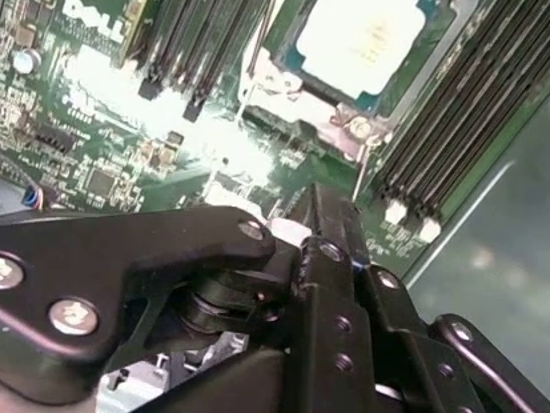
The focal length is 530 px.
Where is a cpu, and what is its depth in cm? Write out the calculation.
Position in the image: (364, 24)
Edges: (317, 2), (405, 55)
Size in pixels = sqrt((405 - 317)^2 + (55 - 2)^2) = 103 px
Actual size ≈ 4.3 cm
Depth = focal length * actual size / size in pixels = 530 * 4.3 / 103 = 22.1 cm
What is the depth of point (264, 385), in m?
0.080
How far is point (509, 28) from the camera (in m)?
0.224
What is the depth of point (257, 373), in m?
0.081
